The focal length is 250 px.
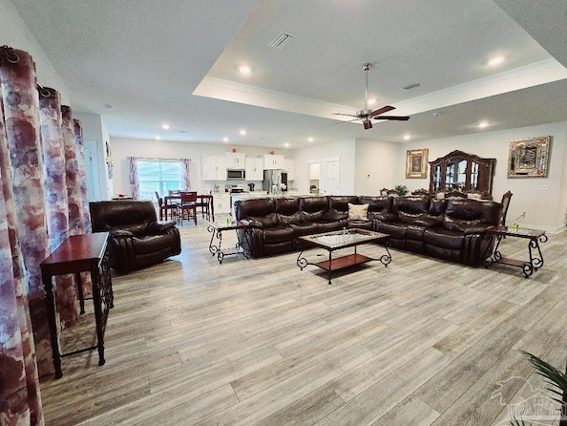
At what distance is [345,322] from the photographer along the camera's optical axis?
95.8 inches

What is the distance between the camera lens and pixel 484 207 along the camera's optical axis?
4271mm

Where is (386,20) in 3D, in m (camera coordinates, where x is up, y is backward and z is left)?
(2.07, -2.69, -1.11)

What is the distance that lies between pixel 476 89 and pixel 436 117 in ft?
4.27

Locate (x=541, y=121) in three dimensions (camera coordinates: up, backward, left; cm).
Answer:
(216, -588, -611)

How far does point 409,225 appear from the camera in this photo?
15.8ft

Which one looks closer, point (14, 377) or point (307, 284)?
point (14, 377)

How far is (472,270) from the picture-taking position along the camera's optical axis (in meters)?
3.74

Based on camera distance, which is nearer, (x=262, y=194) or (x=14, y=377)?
(x=14, y=377)

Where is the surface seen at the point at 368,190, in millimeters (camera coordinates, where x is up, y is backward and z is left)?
(799, -8885, -3019)

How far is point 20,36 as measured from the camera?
2.28 m

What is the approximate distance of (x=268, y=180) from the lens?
10.5 metres

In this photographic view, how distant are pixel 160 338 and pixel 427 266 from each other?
3.69 metres

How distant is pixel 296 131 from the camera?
7243mm

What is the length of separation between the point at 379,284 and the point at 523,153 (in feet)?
21.2

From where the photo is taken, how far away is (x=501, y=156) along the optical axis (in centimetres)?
693

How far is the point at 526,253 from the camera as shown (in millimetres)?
4523

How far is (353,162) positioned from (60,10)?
743 cm

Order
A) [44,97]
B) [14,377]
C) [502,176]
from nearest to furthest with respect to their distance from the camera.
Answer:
[14,377]
[44,97]
[502,176]

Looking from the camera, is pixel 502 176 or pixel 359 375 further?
pixel 502 176

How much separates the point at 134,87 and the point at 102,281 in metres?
3.12

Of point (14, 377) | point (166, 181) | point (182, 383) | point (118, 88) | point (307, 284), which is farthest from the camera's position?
point (166, 181)

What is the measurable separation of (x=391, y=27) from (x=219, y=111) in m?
3.44
